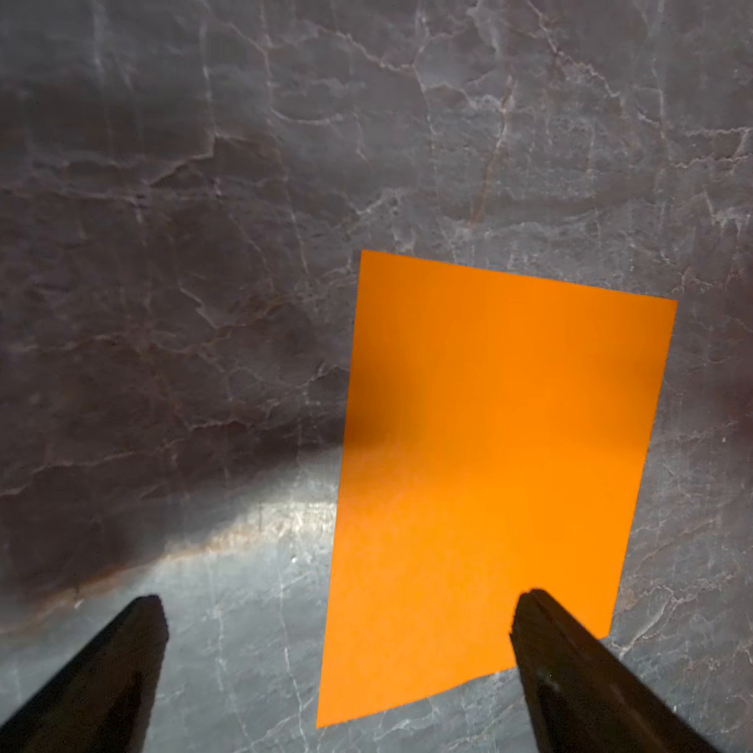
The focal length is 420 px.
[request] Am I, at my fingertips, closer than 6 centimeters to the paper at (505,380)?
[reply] Nope
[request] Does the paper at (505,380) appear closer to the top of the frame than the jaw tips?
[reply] Yep
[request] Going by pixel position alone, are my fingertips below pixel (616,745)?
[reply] Nope
